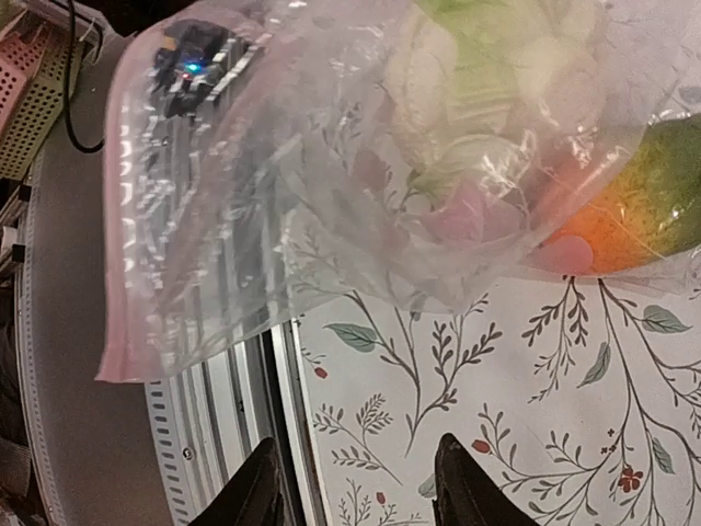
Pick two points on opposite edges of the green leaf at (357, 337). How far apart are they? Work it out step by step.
Physical size ≈ 2.5 cm
Edge pixels: (335, 332), (376, 342)
Size in pixels = √((376 - 335)² + (342 - 332)²) = 42 px
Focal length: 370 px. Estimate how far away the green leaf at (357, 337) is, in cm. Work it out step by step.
Depth = focal length · physical size / size in pixels = 370 · 2.5 / 42 = 22.0 cm
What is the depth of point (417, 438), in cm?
19.2
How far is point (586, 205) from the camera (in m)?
0.125
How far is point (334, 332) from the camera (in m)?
0.221
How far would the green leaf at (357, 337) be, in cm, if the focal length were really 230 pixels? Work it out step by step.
Depth = focal length · physical size / size in pixels = 230 · 2.5 / 42 = 13.7 cm
